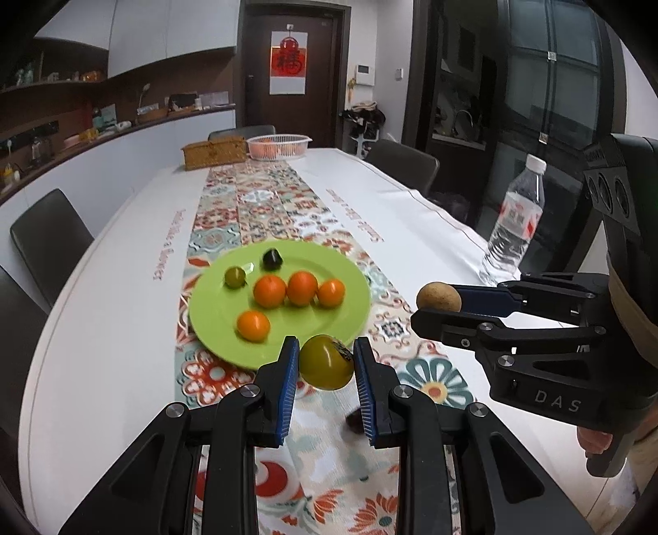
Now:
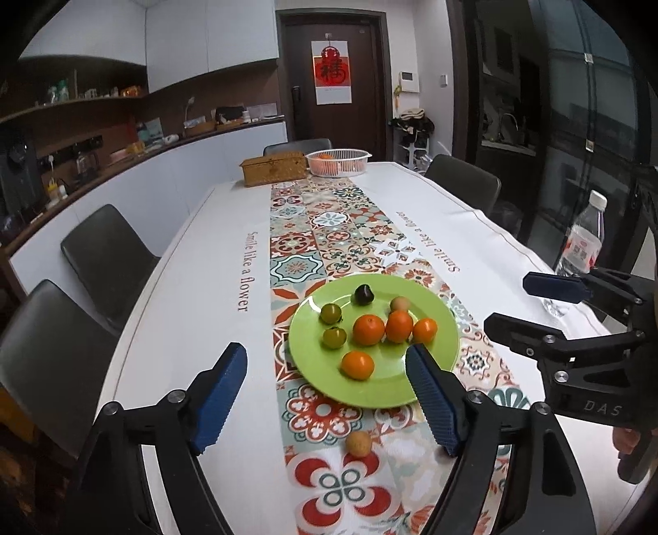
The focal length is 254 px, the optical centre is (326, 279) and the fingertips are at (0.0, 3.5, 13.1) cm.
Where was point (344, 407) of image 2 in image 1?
[238, 371]
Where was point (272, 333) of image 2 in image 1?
[179, 299]
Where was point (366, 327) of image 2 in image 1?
[265, 288]
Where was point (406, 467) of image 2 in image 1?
[305, 442]
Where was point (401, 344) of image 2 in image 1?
[306, 307]
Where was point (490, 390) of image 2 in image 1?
[410, 359]
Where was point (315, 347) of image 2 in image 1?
[215, 311]
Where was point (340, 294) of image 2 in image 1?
[249, 259]
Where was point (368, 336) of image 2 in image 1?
[267, 297]
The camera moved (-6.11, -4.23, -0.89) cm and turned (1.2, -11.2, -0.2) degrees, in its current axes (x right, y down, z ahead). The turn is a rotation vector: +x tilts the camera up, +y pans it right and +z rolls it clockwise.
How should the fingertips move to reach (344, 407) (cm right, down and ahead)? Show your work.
Same point in image 1: (238, 371)
Lens distortion: too large to triangulate
Estimated depth ~ 25.0 cm
Right of the camera ~ 2.0 cm
Down from the camera ~ 13.9 cm
Offset = (right, down, depth) - fingertips = (2.0, 13.9, 25.0) - (0.0, 3.5, 13.1) = (2.0, 10.4, 11.9) cm
Between the fingers? no
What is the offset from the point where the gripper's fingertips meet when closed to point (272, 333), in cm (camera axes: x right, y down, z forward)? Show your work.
Same point in image 1: (179, 299)
Lens distortion: too large to triangulate
Estimated depth ~ 34.1 cm
Right of the camera ~ -7.5 cm
Down from the camera ~ 7.5 cm
Offset = (right, down, depth) - fingertips = (-7.5, 7.5, 34.1) - (0.0, 3.5, 13.1) = (-7.5, 4.0, 21.0) cm
Between the fingers? no
